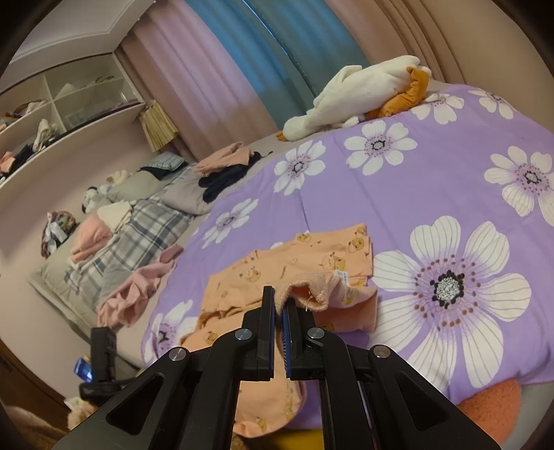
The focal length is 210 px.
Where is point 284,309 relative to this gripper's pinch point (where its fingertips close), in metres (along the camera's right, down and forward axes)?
(0.003, -0.002, -0.030)

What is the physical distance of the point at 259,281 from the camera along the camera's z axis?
40.0cm

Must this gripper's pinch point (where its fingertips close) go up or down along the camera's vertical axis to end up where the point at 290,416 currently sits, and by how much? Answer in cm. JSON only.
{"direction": "down", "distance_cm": 15.1}

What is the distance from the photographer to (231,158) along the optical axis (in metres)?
0.916

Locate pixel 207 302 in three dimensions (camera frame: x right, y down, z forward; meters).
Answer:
(-0.147, 0.138, 0.425)

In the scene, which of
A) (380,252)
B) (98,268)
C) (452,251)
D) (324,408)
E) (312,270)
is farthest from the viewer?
(98,268)

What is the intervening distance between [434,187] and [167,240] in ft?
3.435

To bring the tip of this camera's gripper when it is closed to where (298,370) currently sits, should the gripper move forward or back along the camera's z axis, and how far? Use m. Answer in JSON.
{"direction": "back", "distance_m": 0.064}

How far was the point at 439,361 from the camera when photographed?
13.9cm

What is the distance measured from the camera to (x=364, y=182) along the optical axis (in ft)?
1.562

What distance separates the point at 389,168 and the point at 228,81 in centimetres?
144.4

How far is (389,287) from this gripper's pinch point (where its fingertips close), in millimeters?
187

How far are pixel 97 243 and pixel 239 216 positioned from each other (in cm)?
70.0

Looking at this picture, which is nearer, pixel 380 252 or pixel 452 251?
pixel 452 251

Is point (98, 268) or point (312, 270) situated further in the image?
point (98, 268)

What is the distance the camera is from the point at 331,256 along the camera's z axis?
0.350m

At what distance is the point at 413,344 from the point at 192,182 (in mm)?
1237

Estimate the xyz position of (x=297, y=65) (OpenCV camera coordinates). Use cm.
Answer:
(14.3, -114.8, 108.4)

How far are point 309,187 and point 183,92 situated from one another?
1550 mm

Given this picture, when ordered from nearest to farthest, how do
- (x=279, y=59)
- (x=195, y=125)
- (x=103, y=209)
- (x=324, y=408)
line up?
(x=324, y=408) → (x=103, y=209) → (x=279, y=59) → (x=195, y=125)

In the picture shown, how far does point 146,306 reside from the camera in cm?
61.6

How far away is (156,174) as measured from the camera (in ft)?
4.327

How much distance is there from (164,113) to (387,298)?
189.1 cm

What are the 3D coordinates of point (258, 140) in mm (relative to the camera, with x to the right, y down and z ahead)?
(-133, -713, 1455)

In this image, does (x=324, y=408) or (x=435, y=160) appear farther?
(x=435, y=160)

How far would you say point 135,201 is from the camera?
0.998m

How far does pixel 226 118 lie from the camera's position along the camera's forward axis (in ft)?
4.834
